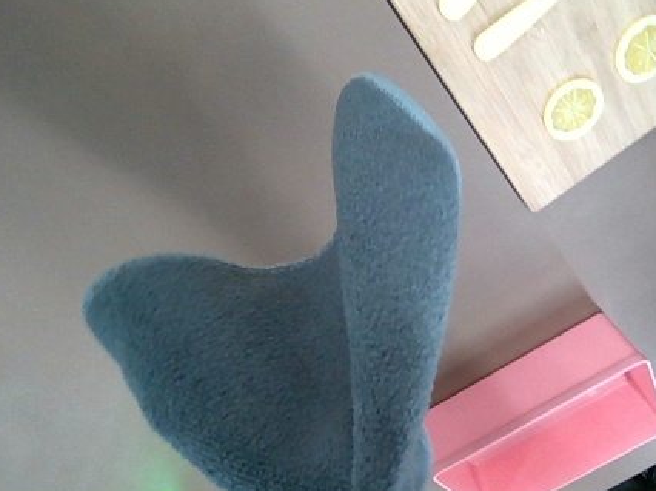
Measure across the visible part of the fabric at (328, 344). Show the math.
Actual size ~ 9.8 cm
Opposite edges: (186, 456), (455, 246)
Size in the image = sqrt((455 - 186)**2 + (456 - 246)**2) = 341 px
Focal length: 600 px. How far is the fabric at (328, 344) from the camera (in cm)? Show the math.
Depth = focal length * actual size / size in the image = 600 * 9.8 / 341 = 17.2 cm
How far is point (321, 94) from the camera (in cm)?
48.6
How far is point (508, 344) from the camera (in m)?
0.820
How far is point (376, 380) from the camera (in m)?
0.148
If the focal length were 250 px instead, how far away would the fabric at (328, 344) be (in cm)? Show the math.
Depth = focal length * actual size / size in the image = 250 * 9.8 / 341 = 7.2 cm
